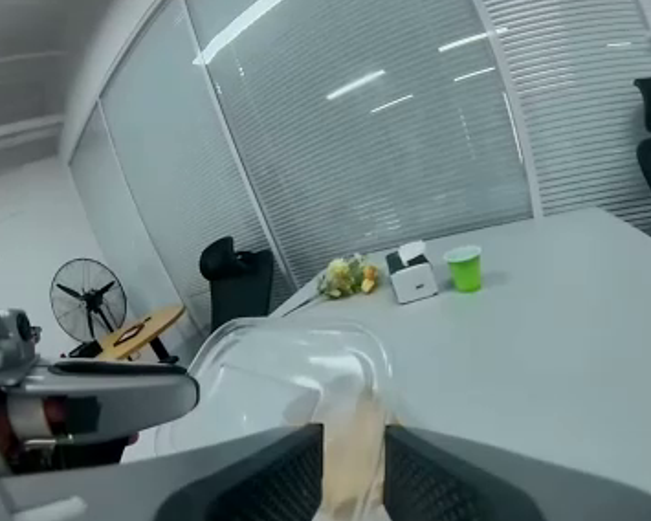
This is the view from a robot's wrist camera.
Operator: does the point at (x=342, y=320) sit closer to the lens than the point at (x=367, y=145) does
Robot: Yes.
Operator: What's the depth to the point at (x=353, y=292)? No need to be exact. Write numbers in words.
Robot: Seventy-three centimetres.
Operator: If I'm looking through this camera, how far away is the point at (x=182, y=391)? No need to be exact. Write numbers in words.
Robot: Fourteen centimetres.
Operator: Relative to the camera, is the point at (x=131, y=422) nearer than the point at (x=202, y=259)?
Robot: Yes.
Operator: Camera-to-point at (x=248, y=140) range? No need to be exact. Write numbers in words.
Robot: One hundred nineteen centimetres.
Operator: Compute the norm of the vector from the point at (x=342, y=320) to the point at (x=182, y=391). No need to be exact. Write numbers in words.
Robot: Forty-eight centimetres.
